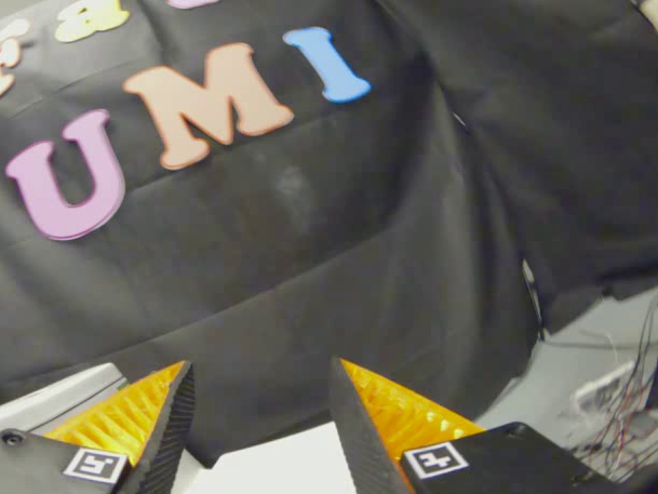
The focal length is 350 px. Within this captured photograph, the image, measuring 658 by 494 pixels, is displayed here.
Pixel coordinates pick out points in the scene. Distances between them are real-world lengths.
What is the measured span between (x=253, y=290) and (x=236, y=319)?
0.087 meters

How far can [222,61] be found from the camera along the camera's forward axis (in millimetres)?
754

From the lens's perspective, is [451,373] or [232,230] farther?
[451,373]

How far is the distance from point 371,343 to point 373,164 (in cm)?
51.6

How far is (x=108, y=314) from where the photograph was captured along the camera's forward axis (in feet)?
2.196

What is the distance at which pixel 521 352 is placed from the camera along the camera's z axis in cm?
97.5

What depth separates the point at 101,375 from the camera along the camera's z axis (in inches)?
17.90

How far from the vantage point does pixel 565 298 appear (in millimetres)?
988

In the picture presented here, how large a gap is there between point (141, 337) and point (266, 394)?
1.067 ft

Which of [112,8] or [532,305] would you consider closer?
[112,8]

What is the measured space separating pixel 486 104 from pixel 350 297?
2.571 feet

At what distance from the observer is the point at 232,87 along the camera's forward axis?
75.9 centimetres

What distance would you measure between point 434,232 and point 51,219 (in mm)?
976

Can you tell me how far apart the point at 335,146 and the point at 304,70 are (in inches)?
10.47

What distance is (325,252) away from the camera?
84.8cm

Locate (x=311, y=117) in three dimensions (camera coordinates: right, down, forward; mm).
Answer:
(-34, -372, 836)

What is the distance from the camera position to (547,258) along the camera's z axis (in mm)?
999

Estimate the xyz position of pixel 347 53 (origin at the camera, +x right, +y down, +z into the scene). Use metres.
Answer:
(0.079, -0.644, 0.895)

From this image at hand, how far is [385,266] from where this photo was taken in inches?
35.00

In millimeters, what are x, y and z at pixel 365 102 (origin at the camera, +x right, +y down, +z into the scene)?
(115, -452, 900)

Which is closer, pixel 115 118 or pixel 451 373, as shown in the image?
pixel 115 118
